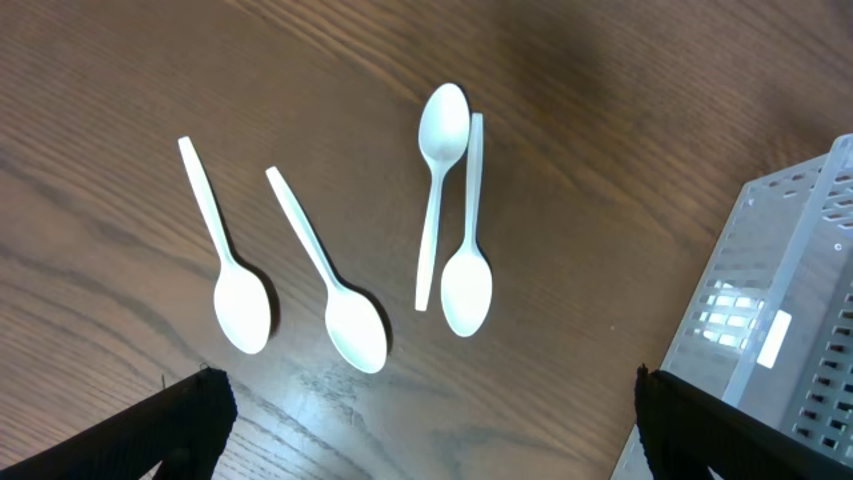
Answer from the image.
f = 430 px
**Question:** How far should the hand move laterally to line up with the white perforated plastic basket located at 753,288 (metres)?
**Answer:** 0.211 meters right

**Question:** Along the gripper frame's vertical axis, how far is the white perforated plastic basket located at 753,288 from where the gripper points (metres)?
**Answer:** 0.078 meters down

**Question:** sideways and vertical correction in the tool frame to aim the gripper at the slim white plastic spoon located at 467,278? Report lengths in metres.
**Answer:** 0.028 meters right / 0.092 meters down

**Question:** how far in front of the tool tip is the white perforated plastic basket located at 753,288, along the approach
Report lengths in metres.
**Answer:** 0.167 meters

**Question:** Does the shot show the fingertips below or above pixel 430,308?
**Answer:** below

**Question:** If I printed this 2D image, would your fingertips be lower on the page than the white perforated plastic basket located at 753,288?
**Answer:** yes

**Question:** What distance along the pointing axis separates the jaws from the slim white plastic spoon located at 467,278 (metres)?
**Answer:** 0.203 meters

